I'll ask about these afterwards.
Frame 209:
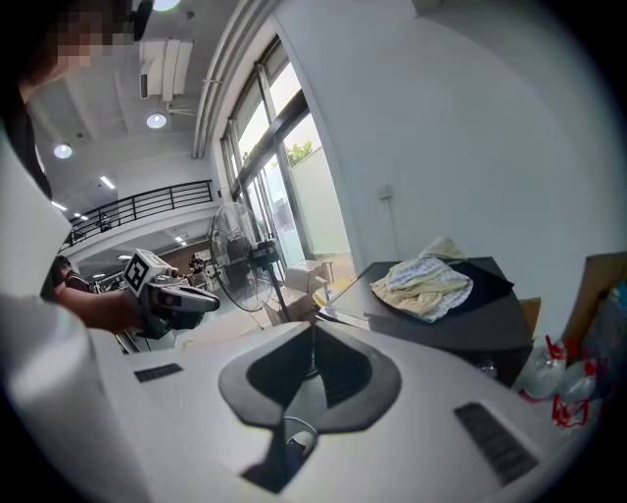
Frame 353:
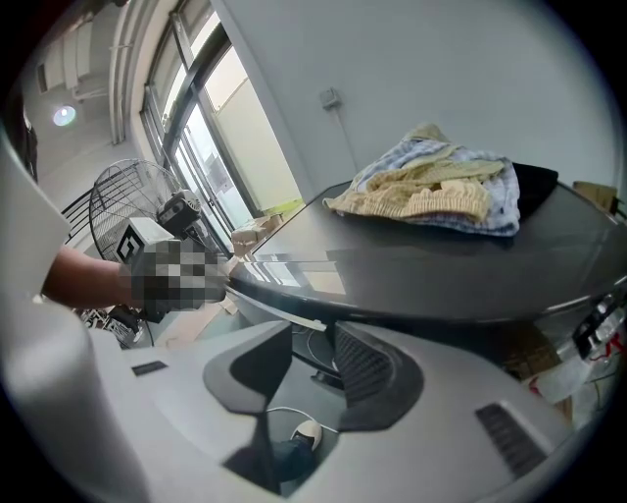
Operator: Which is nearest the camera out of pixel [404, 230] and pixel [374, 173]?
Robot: pixel [404, 230]
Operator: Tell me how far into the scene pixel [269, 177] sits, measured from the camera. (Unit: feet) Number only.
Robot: 4.5
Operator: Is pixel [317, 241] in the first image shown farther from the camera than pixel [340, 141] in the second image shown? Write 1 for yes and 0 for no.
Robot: 1
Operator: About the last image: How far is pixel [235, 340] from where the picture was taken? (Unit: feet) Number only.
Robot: 0.2
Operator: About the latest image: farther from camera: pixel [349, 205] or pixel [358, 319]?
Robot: pixel [349, 205]
